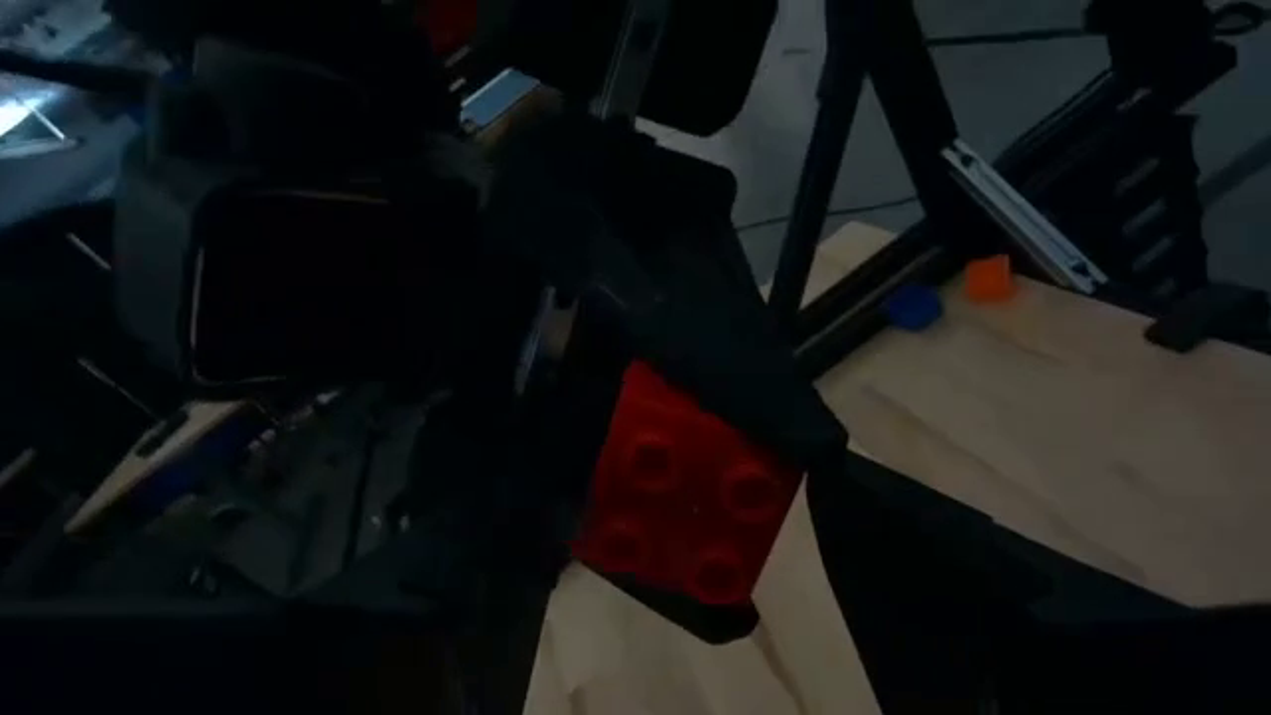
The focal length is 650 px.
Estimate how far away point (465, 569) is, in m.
0.063
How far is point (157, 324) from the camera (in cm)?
12.6
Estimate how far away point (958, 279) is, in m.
0.561
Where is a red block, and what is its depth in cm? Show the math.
Position in the image: (696, 489)
Edges: (600, 460), (782, 517)
Span in the image = √((782 − 600)² + (517 − 460)²) = 191 px
Real span ≈ 3.1 cm
Distance = focal length × real span / span in the image = 650 × 3.1 / 191 = 10.5 cm
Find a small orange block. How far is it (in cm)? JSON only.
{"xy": [989, 281], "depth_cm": 51.6}
